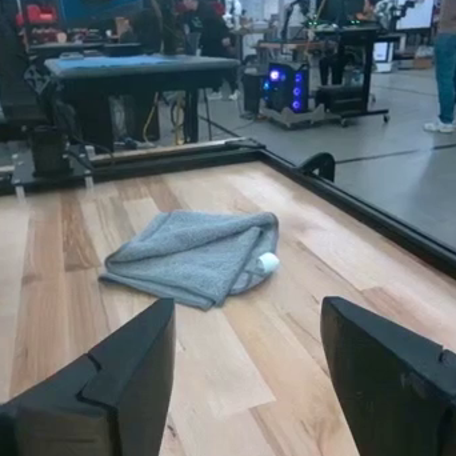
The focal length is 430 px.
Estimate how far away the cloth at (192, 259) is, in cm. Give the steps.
Real span ≈ 15.1 cm
Edges: (109, 257), (257, 261)
Span in pixels = √((257 − 109)² + (261 − 257)²) = 148 px
Distance = focal length × real span ÷ span in pixels = 430 × 15.1 ÷ 148 = 43.9 cm
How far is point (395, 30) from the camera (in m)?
4.769
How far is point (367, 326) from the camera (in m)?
0.085
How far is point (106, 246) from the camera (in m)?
0.514
